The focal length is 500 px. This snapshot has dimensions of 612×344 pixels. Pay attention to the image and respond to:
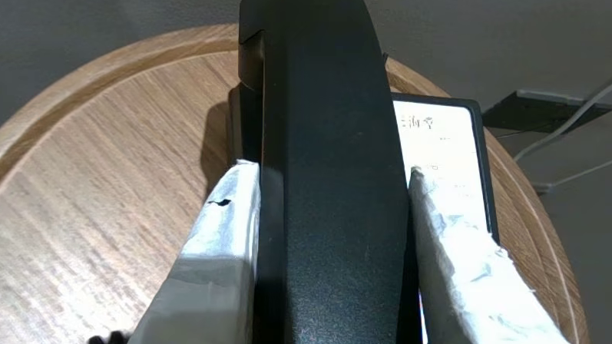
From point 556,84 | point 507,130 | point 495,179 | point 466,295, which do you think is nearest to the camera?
point 466,295

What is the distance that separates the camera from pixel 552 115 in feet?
2.48

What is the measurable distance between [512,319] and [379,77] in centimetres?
7.8

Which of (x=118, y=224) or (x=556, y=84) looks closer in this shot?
(x=118, y=224)

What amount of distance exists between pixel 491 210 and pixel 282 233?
0.22m

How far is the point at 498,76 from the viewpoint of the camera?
2.084 feet

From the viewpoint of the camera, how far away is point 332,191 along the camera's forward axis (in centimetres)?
11.9

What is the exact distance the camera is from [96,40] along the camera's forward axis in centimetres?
49.7

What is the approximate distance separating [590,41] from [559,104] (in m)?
0.17

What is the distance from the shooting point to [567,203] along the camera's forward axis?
1.05m

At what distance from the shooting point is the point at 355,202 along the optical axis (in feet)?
0.39

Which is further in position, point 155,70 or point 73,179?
point 155,70

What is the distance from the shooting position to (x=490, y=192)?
30.1 centimetres

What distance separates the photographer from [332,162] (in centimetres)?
12.3

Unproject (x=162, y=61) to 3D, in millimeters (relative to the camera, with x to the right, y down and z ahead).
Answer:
(-91, -70, 319)

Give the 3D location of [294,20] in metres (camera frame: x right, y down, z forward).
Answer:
(-0.003, -0.043, 0.145)

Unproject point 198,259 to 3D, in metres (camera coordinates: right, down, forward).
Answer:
(-0.022, 0.018, 0.099)

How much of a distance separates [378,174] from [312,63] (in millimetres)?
36

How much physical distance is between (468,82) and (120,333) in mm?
531

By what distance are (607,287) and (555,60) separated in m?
0.57

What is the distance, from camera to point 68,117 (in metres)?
0.29

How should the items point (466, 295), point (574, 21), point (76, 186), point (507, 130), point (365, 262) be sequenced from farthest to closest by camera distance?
point (507, 130) > point (574, 21) > point (76, 186) > point (365, 262) > point (466, 295)

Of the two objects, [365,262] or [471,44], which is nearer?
[365,262]
